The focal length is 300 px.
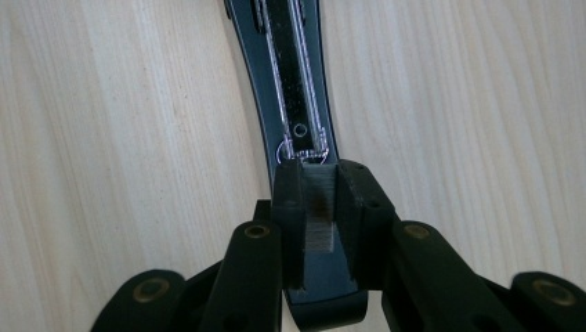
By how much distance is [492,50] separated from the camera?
186 mm

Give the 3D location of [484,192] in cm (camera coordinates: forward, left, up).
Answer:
(19.1, -12.3, -1.7)

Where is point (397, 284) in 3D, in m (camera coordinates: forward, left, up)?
(0.069, -0.024, -0.027)

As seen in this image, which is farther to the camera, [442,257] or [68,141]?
[68,141]

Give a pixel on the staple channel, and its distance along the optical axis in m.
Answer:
[297,83], 0.142 m

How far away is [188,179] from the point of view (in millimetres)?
180

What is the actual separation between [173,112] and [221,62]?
4.1 cm

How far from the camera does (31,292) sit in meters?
0.179

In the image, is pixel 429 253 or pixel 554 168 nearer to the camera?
pixel 429 253

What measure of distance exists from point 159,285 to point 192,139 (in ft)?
0.431

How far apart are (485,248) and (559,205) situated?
56mm

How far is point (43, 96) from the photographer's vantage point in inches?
6.82

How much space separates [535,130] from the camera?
0.625ft

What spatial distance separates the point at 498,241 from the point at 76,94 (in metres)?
0.276

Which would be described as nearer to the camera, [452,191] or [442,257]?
[442,257]

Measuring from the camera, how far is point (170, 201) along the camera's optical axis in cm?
18.0

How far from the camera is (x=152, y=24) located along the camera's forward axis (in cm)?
17.4

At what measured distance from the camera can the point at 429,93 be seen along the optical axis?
0.185 meters
